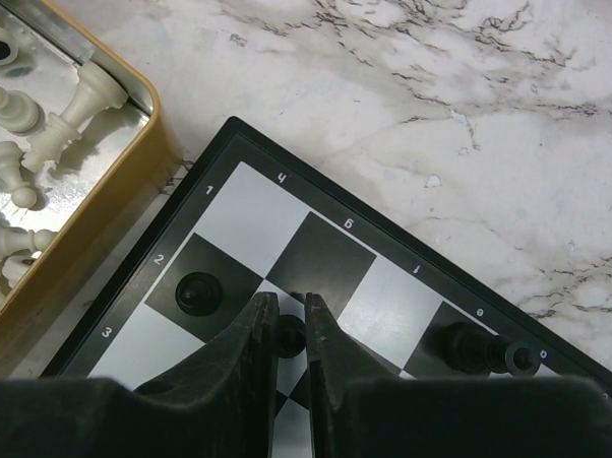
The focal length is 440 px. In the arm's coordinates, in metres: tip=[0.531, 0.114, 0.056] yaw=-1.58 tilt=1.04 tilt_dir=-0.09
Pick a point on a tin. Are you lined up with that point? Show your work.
Tin: at (127, 194)
Going straight down, the gripper lands at: (286, 303)
Error right in the image ≈ -0.056 m
Error up in the image ≈ 0.037 m
Image right, in the arm's axes = (cos(yaw), sin(yaw)) = (cos(-1.58), sin(-1.58)) = (-0.009, -1.000)
Image up, in the arm's axes = (-sin(yaw), cos(yaw)) = (1.000, -0.009)
Move = error right * image right + error up * image up = -0.056 * (-0.009, -1.000) + 0.037 * (1.000, -0.009) = (0.038, 0.056) m
New position = tip + move = (0.531, 0.114) + (0.038, 0.056) = (0.569, 0.170) m
Length of the move = sqrt(0.038^2 + 0.056^2) = 0.068 m
Lined up (within 0.02 m)? 0.068 >= 0.02, so no
